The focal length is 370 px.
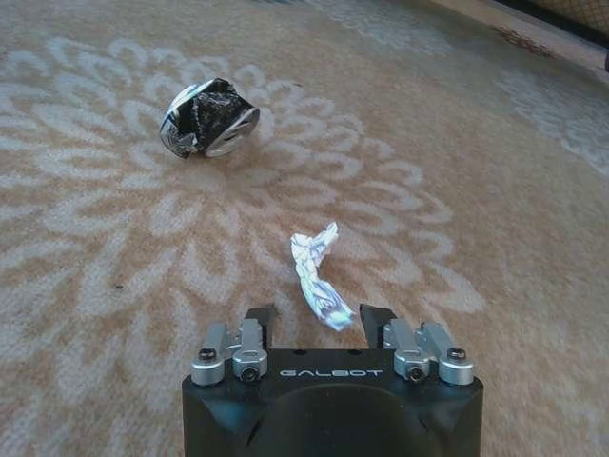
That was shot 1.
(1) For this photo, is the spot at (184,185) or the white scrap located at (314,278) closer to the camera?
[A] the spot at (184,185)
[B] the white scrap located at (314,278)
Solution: B
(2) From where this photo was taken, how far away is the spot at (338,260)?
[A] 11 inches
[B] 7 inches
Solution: A
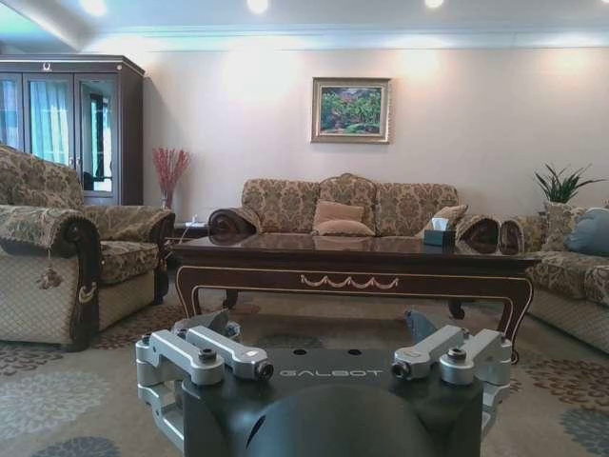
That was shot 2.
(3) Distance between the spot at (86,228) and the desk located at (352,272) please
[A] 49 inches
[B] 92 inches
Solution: A
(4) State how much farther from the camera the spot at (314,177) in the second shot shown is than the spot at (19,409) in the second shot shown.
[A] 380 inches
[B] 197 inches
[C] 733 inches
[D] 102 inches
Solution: D
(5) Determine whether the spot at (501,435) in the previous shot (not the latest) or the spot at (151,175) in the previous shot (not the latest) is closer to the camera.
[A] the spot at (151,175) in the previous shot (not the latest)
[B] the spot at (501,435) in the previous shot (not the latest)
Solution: B
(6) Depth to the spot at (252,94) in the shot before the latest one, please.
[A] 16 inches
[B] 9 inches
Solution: A
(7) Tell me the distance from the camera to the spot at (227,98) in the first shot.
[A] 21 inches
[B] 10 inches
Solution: B
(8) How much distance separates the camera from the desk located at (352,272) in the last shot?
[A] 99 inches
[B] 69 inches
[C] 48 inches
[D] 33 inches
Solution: B
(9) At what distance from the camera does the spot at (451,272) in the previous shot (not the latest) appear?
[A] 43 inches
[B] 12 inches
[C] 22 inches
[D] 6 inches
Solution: B
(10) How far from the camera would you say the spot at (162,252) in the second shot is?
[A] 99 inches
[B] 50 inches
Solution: A
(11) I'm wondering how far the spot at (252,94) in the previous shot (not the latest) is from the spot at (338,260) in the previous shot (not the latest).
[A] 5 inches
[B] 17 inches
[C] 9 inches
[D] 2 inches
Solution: C
